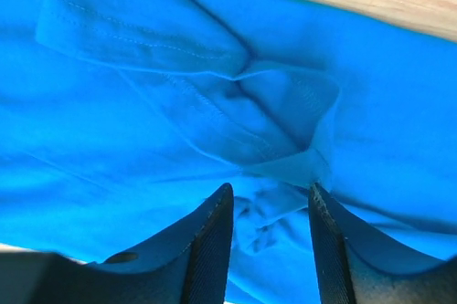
The shirt @ (424, 136) lies to the gripper's right.
To be level with the shirt @ (424, 136), the gripper must still advance 0.047 metres.
